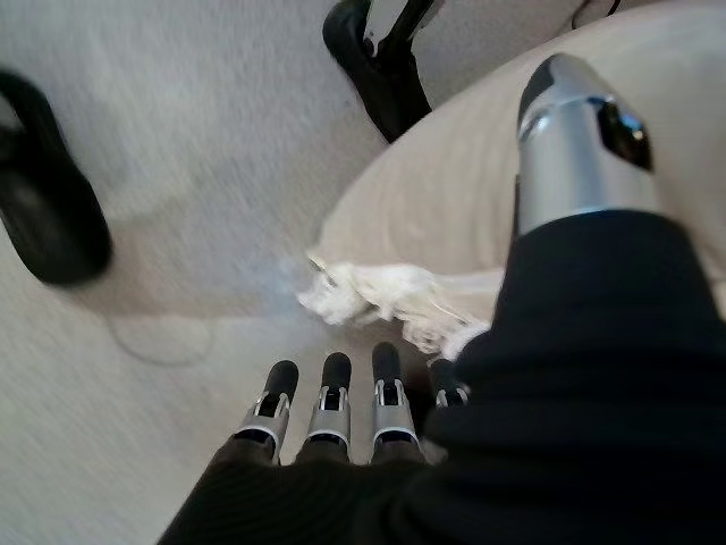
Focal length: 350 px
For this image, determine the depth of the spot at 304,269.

13.4 inches

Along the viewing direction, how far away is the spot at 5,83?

9.4 inches

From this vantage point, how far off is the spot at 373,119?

14.0 inches

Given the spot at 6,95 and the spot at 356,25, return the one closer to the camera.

the spot at 6,95

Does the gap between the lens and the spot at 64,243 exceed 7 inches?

yep

